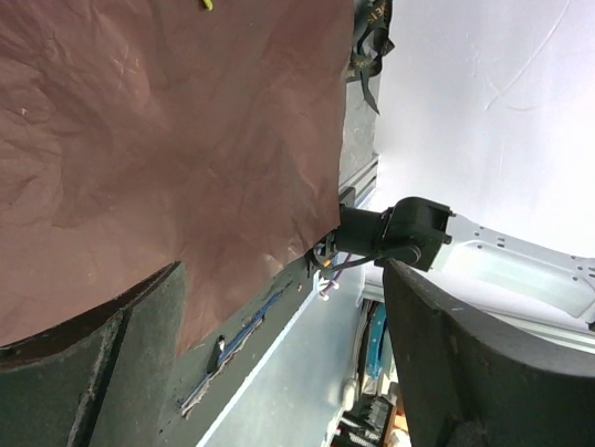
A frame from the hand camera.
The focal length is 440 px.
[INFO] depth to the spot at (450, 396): 8.8 centimetres
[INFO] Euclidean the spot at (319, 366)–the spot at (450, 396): 64.3 centimetres
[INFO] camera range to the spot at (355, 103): 63.3 centimetres
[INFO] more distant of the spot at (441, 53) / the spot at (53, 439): the spot at (441, 53)
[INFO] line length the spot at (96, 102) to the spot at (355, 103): 49.1 centimetres
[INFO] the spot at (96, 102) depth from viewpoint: 19.1 centimetres
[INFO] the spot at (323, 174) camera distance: 45.2 centimetres
